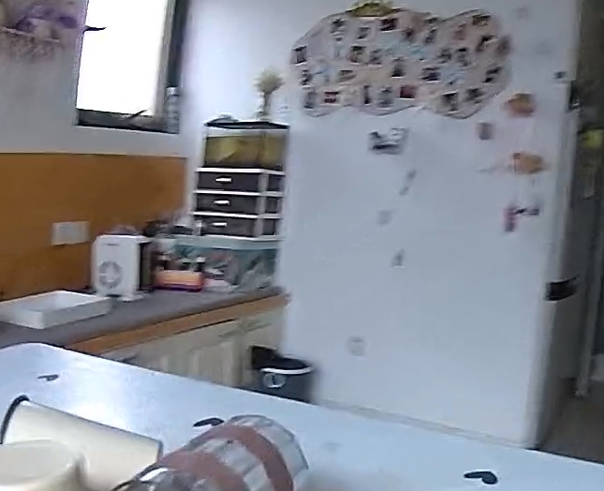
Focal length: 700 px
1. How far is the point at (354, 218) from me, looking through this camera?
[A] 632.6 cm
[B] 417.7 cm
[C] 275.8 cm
C
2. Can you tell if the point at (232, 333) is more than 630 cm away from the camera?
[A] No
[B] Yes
A
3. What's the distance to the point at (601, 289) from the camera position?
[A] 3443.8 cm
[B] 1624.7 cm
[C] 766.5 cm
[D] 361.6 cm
D
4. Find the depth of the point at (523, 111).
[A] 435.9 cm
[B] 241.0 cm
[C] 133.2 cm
B
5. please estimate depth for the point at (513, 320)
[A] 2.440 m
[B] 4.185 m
A
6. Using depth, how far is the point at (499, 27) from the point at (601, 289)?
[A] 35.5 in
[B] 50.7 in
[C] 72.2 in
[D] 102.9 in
C
